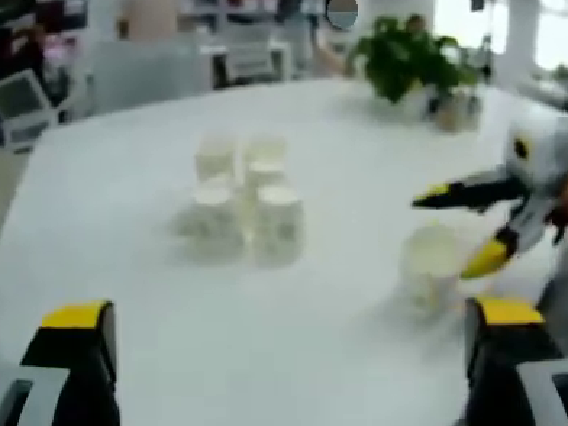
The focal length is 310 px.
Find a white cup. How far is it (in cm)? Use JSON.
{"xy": [281, 218], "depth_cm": 34.4}
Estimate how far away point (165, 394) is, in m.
0.208
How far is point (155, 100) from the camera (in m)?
1.087
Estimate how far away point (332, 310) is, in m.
0.304
